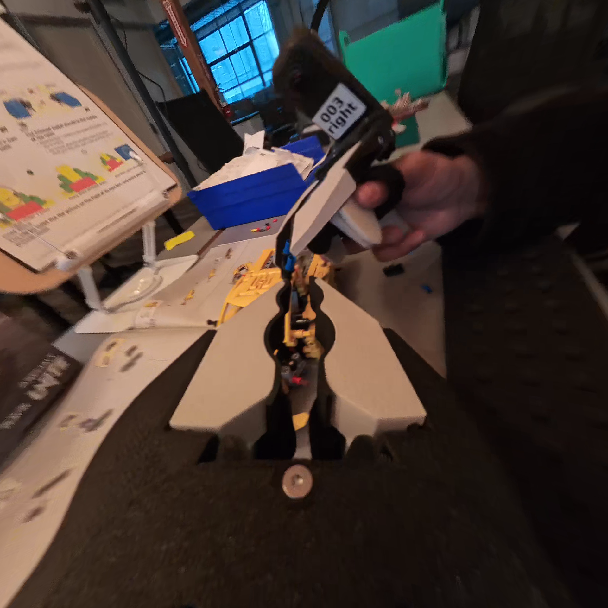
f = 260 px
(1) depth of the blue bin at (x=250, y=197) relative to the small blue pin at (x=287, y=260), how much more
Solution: Roughly 41.0 centimetres.
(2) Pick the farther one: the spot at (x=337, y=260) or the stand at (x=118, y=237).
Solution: My answer is the stand at (x=118, y=237).
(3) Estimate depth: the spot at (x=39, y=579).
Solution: 4.1 centimetres or so.
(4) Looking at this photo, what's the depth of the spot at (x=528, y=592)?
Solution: Roughly 3.8 centimetres.
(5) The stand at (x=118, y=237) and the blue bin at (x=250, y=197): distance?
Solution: About 27.5 centimetres, straight-line.
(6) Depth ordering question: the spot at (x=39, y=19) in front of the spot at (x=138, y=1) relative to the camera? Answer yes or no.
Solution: yes
